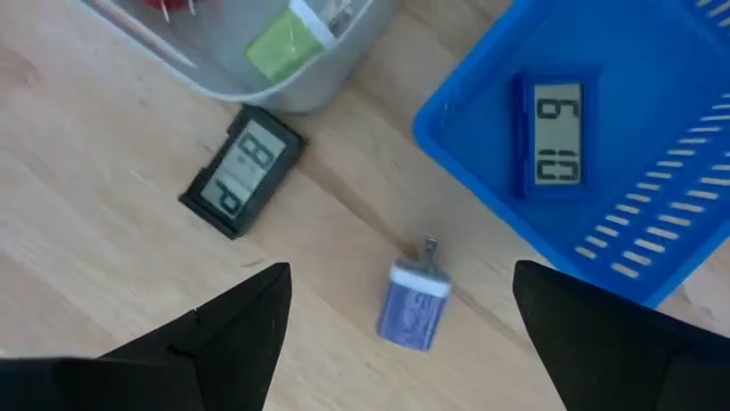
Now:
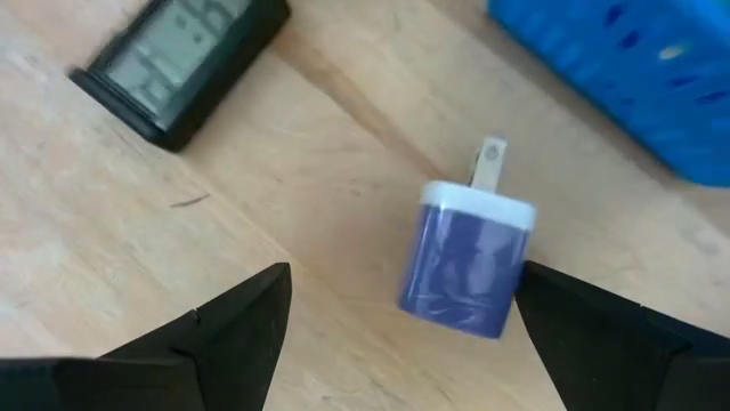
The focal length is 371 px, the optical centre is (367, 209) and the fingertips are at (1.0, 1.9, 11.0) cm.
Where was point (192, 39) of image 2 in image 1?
[249, 170]
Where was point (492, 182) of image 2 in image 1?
[429, 263]
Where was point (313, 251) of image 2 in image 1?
[329, 292]
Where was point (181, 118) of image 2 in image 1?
[247, 220]
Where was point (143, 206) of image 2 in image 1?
[225, 267]
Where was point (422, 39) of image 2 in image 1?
[392, 156]
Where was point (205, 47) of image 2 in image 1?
[259, 174]
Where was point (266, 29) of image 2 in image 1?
[295, 159]
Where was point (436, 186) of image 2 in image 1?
[396, 271]
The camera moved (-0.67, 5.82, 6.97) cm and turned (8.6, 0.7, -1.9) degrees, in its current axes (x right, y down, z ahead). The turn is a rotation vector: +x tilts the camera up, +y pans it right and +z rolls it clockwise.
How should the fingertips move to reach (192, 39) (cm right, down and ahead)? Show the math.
In image 1: (249, 170)
Lens distortion: small
Without the rotation = (249, 170) rotated by (-8.6, -0.7, 1.9) degrees = (245, 222)
Shift in y = 222 - 39 = 183 px
Pixels from centre = 222 - 209 = 13 px
Depth = (focal length × move down - pixels from centre × move ahead) / shift = (371 × 5.82 - 13 × 6.97) / 183 = (2159.22 - 90.61) / 183 = 2068.61 / 183 = 11.3 cm
Right of the camera = (x - centre x) × depth / focal length = (192 - 367) × 11.3 / 371 = -5.3 cm
Down from the camera = (y - centre y) × depth / focal length = (39 - 209) × 11.3 / 371 = -5.2 cm
From the fingertips = (right, down, depth) - fingertips = (-5.3, -5.2, 11.3) - (1.0, 1.9, 11.0) = (-6.3, -7.1, 0.3) cm
Would closing now pinch that exact spot? no
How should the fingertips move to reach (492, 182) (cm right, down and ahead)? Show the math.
In image 1: (429, 263)
Lens distortion: small
Without the rotation = (429, 263) rotated by (-8.6, -0.7, 1.9) degrees = (424, 323)
Shift in y = 323 - 182 = 141 px
Pixels from centre = 323 - 209 = 114 px
Depth = (focal length × move down - pixels from centre × move ahead) / shift = (371 × 5.82 - 114 × 6.97) / 141 = (2159.22 - 794.58) / 141 = 1364.64 / 141 = 9.7 cm
Right of the camera = (x - centre x) × depth / focal length = (492 - 367) × 9.7 / 371 = 3.3 cm
Down from the camera = (y - centre y) × depth / focal length = (182 - 209) × 9.7 / 371 = -0.7 cm
From the fingertips = (right, down, depth) - fingertips = (3.3, -0.7, 9.7) - (1.0, 1.9, 11.0) = (2.3, -2.6, -1.3) cm
Would closing now pinch that exact spot? no
